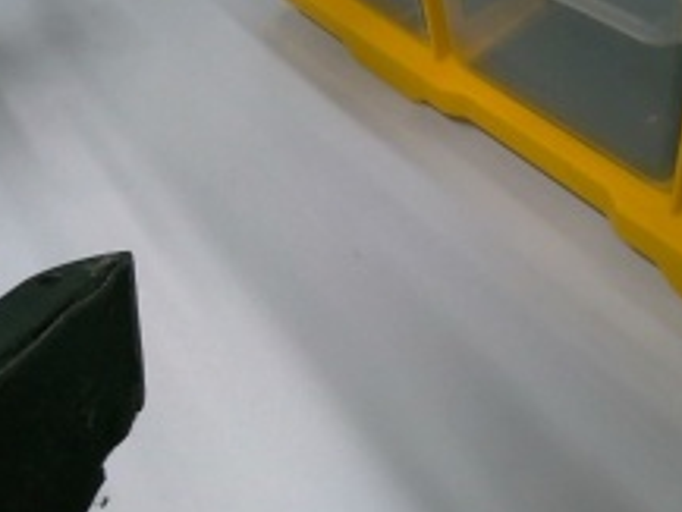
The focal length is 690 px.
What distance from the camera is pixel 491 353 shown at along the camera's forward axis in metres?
0.23

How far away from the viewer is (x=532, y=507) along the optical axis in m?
0.20

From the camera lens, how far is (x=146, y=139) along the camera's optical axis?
345 millimetres

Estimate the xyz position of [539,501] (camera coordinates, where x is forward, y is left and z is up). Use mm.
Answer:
(199, -58, -72)

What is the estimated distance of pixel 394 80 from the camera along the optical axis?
314 mm

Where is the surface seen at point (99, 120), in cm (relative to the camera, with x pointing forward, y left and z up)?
(36.4, 12.5, 7.1)

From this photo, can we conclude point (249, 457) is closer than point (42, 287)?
No

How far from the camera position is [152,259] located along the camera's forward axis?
0.30m

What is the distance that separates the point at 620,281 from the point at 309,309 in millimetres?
113

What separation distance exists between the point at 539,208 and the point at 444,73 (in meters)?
0.07

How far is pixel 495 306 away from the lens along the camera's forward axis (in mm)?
240

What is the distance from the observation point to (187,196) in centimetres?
31.3

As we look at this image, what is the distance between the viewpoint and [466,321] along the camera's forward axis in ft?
0.78

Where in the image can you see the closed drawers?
(557, 20)

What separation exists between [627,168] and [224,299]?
0.518ft

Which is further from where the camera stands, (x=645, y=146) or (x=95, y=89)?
(x=95, y=89)

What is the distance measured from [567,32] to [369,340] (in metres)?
0.12

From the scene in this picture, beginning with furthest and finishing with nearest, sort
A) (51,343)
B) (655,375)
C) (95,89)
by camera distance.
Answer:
(95,89) > (655,375) > (51,343)
